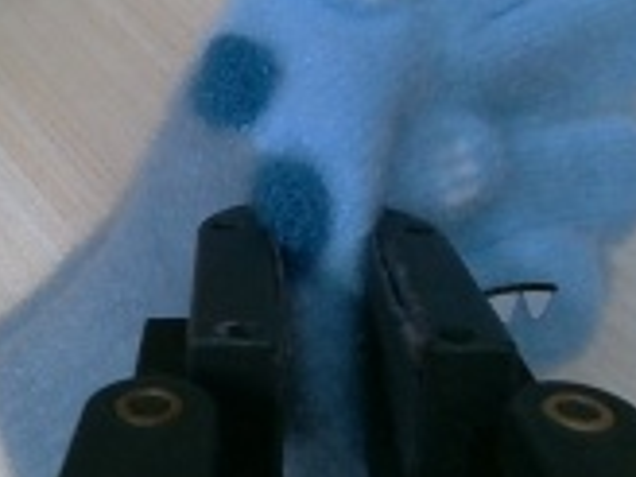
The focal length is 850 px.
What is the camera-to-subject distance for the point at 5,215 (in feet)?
0.572

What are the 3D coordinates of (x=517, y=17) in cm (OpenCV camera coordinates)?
(2.3, -2.6, 9.9)

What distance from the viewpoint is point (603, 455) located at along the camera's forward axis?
2.56 inches

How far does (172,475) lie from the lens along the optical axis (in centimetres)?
6.0

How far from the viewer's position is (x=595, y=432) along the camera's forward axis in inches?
2.67

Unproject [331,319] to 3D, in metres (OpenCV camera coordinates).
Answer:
(0.001, 0.009, 0.090)

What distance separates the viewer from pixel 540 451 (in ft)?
0.213

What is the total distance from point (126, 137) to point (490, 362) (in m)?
0.121

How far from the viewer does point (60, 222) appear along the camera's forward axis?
17.4cm

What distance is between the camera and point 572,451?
0.214 feet

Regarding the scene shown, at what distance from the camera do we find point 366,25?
0.291 ft

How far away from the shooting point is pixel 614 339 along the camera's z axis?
6.59 inches

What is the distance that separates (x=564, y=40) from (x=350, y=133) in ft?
0.113

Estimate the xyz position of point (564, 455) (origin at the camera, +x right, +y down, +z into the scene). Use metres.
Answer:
(0.018, 0.016, 0.065)
